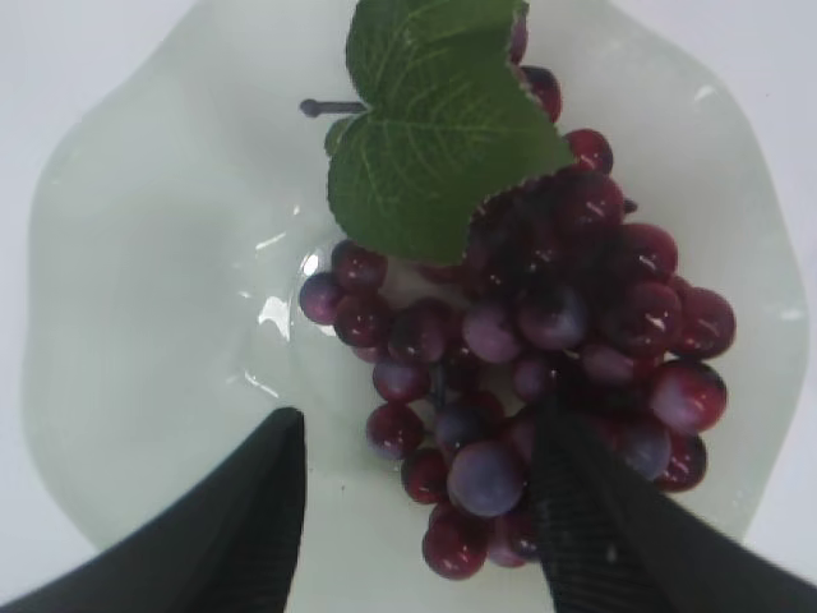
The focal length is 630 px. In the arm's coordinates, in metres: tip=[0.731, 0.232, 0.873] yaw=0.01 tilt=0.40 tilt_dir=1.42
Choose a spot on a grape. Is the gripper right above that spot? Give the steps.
Grape: at (487, 482)
Going straight down, the gripper lands at: (400, 393)
Gap right in the picture ~ 0.021 m
Gap up in the picture ~ -0.016 m
Picture right, in the arm's axes = (cos(yaw), sin(yaw)) = (cos(0.01), sin(0.01)) = (1.000, 0.010)
Picture up, in the arm's axes = (-sin(yaw), cos(yaw)) = (-0.010, 1.000)
Move = gap right * picture right + gap up * picture up = 0.021 * (1.000, 0.010) + (-0.016) * (-0.010, 1.000) = (0.021, -0.016) m
Target = tip + move = (0.731, 0.232) + (0.021, -0.016) = (0.752, 0.216) m
Distance to move = sqrt(0.021**2 + (-0.016)**2) = 0.026 m
Lined up (within 0.02 m)? 0.026 >= 0.02, so no
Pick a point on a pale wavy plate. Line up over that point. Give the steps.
Pale wavy plate: at (180, 222)
Going straight down, the gripper lands at: (400, 393)
Gap right in the picture ~ -0.069 m
Gap up in the picture ~ 0.053 m
Picture right, in the arm's axes = (cos(yaw), sin(yaw)) = (cos(0.01), sin(0.01)) = (1.000, 0.010)
Picture up, in the arm's axes = (-sin(yaw), cos(yaw)) = (-0.010, 1.000)
Move = gap right * picture right + gap up * picture up = -0.069 * (1.000, 0.010) + 0.053 * (-0.010, 1.000) = (-0.070, 0.052) m
Target = tip + move = (0.731, 0.232) + (-0.070, 0.052) = (0.661, 0.284) m
Distance to move = sqrt((-0.070)**2 + 0.052**2) = 0.087 m
Already lined up (within 0.02 m)? 0.087 >= 0.02, so no
